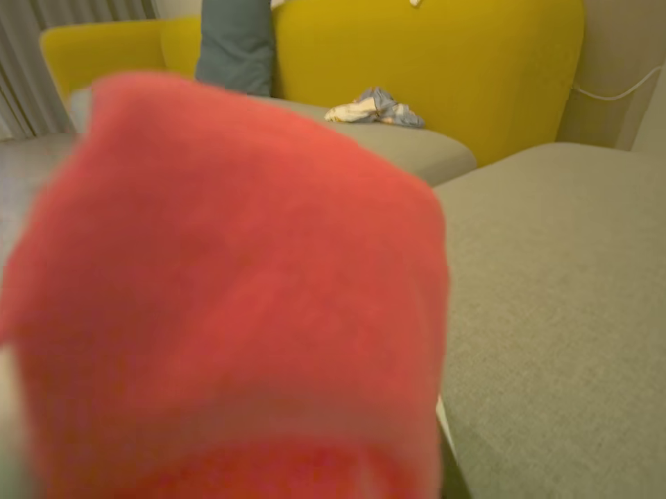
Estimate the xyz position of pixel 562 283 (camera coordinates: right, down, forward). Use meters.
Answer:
(0.205, 0.031, 0.293)

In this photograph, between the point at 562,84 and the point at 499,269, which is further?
the point at 562,84

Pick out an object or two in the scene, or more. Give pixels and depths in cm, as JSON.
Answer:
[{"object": "seat", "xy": [608, 312], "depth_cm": 26.1}]

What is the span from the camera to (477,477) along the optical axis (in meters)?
0.174

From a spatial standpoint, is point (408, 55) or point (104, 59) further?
point (104, 59)

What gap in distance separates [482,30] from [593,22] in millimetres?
275

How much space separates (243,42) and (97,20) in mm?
2316

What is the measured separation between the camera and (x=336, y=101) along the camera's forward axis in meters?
1.124

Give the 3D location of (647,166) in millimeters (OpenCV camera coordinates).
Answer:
(511, -135, 516)

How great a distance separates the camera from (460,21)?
2.422 ft

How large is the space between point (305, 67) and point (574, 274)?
1141 mm

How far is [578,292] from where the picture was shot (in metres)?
0.282

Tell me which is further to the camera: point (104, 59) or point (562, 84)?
point (104, 59)

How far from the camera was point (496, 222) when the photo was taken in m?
0.399

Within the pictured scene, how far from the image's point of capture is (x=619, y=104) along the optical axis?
2.503 feet

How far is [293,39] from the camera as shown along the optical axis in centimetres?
118.8

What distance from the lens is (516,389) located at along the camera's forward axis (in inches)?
8.42

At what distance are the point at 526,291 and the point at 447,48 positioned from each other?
71.0 centimetres
